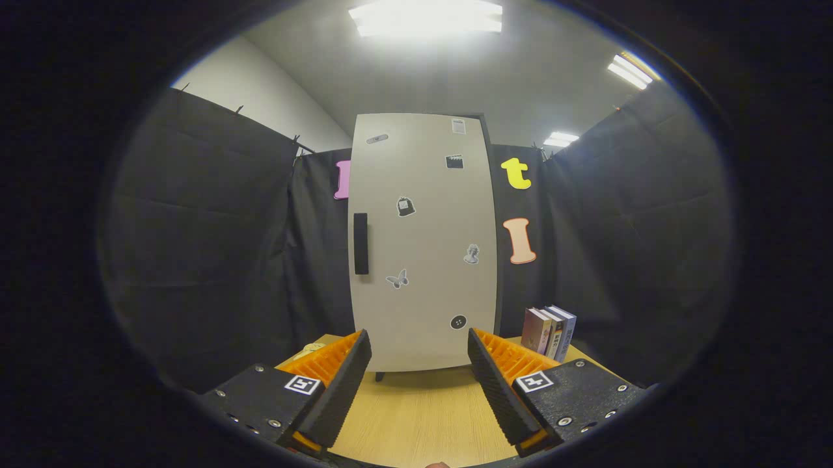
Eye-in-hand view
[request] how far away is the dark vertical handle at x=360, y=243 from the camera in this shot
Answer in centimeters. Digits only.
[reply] 45.9
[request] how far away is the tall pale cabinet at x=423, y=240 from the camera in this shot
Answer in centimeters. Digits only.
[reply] 48.5
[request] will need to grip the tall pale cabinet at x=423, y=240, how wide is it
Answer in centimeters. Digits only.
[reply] 34.3
